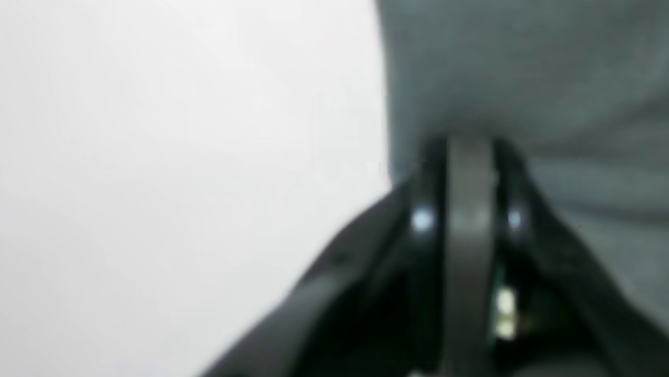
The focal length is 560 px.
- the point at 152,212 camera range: 12.2cm
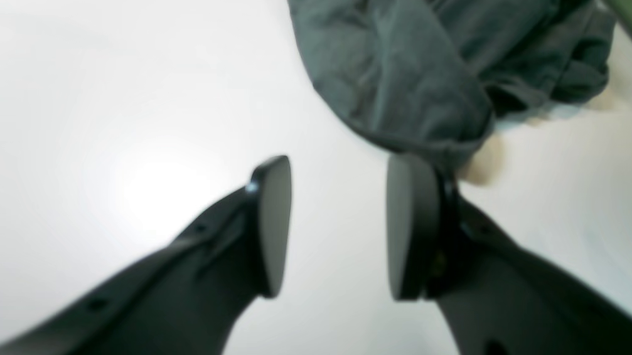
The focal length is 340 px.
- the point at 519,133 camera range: 32.0cm
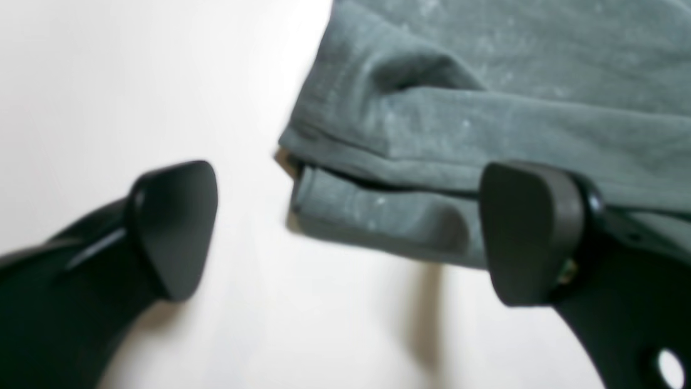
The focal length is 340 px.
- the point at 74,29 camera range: 13.4cm
